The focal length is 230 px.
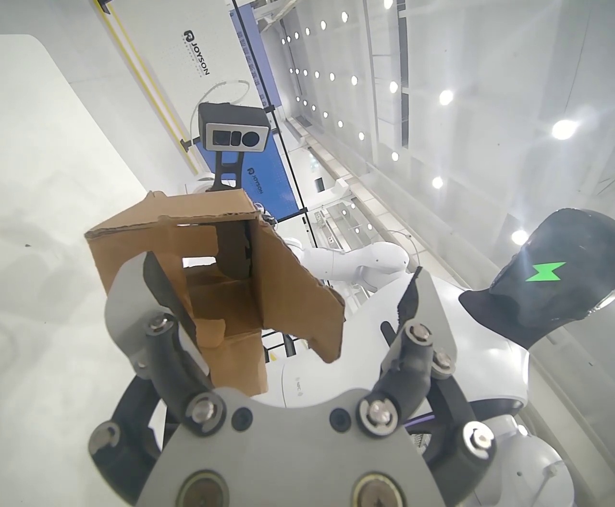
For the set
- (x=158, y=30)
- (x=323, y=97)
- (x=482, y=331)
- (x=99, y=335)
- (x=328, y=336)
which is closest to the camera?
(x=328, y=336)

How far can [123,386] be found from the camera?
35.4 centimetres

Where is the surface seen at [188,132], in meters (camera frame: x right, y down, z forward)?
(-1.221, -1.453, 2.610)

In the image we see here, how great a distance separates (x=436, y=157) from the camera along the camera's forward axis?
13.371ft

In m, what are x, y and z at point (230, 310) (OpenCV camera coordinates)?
(-0.045, 0.038, 0.163)

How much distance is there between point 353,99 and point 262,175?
4099 mm

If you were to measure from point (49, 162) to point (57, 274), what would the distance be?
195 mm

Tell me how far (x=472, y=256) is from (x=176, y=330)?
5.32 m

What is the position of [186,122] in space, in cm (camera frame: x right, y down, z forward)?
(-120.4, -152.6, 251.8)

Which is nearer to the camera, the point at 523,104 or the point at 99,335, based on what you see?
the point at 99,335

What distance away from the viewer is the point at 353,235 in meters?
6.23

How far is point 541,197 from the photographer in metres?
2.79

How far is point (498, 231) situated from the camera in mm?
3568

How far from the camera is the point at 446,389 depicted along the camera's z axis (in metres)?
0.07

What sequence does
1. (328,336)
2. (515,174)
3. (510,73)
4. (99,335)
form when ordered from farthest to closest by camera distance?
(515,174) → (510,73) → (99,335) → (328,336)

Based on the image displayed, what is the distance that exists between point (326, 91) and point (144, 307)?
777.0 cm

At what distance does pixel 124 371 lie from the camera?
1.201 feet

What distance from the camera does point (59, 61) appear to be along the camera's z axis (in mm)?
1210

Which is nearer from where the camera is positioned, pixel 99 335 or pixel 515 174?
pixel 99 335

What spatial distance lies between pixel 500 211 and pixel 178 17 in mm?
4795

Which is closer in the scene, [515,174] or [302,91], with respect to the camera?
[515,174]

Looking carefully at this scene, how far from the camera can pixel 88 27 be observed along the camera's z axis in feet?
5.08

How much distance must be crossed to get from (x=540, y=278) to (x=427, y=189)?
16.654 feet
